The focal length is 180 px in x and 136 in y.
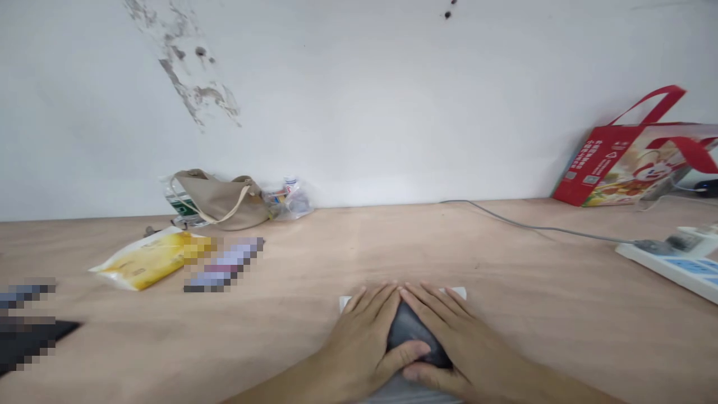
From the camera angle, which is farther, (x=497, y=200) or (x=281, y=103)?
(x=497, y=200)

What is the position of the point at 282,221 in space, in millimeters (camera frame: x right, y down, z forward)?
(-266, 83, 553)

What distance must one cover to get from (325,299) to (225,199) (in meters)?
0.40

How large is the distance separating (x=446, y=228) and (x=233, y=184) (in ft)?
1.86

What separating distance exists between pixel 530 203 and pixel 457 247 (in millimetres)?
381

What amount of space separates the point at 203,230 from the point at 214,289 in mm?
334

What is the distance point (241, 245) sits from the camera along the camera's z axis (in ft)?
1.40

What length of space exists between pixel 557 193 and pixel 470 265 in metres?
0.52

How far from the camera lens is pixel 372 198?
62.0cm

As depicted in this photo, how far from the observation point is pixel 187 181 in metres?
0.44

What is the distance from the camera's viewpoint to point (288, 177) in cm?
54.6

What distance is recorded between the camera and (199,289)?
0.33 meters

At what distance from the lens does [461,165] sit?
58.7 cm

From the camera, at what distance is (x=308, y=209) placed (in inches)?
23.36

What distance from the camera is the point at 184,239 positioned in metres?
0.41

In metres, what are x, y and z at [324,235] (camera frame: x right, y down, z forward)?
(-0.112, 0.117, 0.467)

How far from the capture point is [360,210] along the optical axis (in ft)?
1.96

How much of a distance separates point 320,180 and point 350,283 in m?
0.42

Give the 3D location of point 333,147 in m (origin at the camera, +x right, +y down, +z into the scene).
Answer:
(-0.110, -0.236, 0.575)
